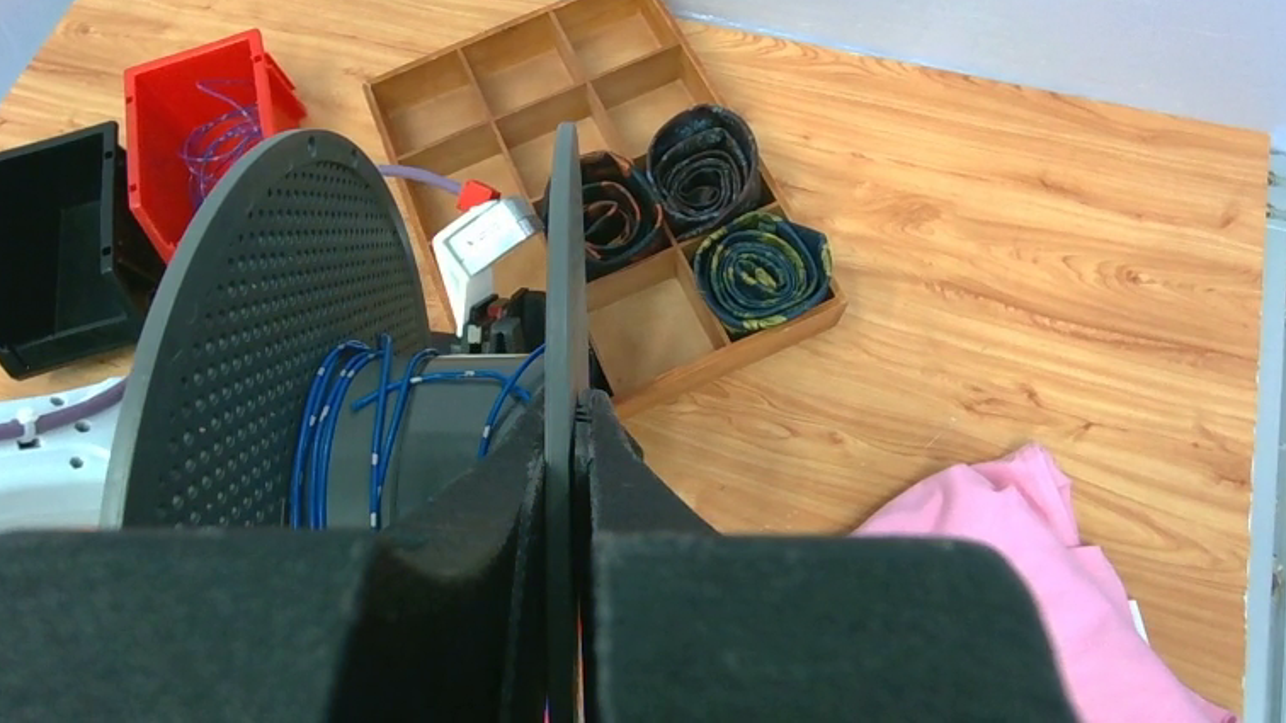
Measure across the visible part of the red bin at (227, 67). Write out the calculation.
Real size ≈ 15.5 cm
Edge pixels: (128, 185), (263, 45)
Size in pixels = √((263 − 128)² + (185 − 45)²) = 194 px
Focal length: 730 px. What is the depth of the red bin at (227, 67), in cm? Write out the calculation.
Depth = focal length × real size / size in pixels = 730 × 15.5 / 194 = 58.3 cm
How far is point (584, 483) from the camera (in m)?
0.10
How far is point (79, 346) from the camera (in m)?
0.57
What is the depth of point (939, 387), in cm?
52.2
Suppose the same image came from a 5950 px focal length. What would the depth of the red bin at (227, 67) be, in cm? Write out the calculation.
Depth = focal length × real size / size in pixels = 5950 × 15.5 / 194 = 475.4 cm
